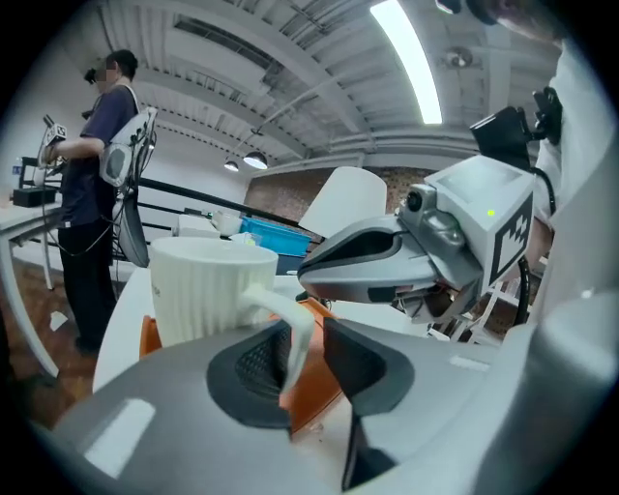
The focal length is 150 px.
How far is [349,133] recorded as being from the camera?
2284mm

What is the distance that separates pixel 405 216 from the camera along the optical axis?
0.12m

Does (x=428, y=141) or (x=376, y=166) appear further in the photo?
(x=376, y=166)

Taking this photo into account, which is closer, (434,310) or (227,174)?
(434,310)

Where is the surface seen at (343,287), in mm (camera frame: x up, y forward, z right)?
(-29, 97, 23)

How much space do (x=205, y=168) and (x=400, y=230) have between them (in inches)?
234.06

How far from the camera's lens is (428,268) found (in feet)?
0.26

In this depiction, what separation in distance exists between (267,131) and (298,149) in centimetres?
91.7

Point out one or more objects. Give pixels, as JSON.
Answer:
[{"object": "handle", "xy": [303, 330]}]

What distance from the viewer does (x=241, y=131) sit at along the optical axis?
3.23 metres

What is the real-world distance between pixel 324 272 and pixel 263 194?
5.33 metres

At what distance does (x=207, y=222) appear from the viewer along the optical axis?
0.57 meters

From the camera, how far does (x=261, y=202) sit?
15.902ft

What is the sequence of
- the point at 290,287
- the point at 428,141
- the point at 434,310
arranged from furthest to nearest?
the point at 428,141
the point at 290,287
the point at 434,310

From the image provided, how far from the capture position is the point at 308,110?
213.0 cm

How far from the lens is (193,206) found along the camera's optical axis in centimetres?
401.0

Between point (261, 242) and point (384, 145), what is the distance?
7.991 feet

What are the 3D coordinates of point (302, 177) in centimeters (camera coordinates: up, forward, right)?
(179.0, 360.9, -19.4)
